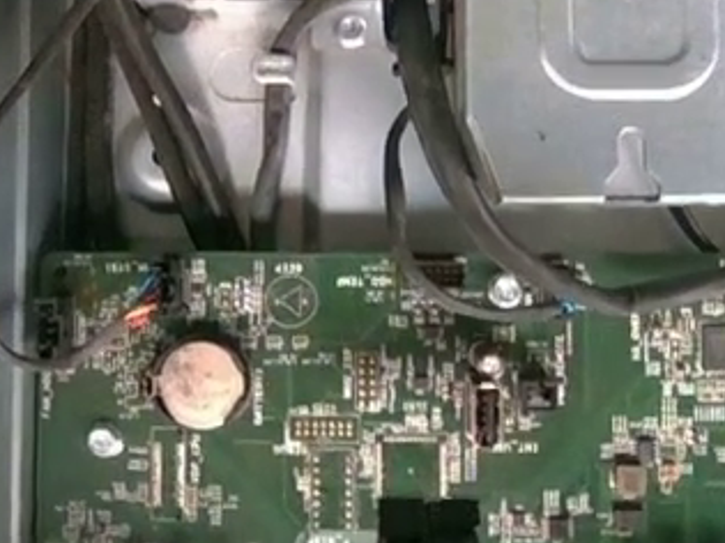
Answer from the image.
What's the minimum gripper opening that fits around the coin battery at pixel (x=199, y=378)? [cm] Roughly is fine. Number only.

2

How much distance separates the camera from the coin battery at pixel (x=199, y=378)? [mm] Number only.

210

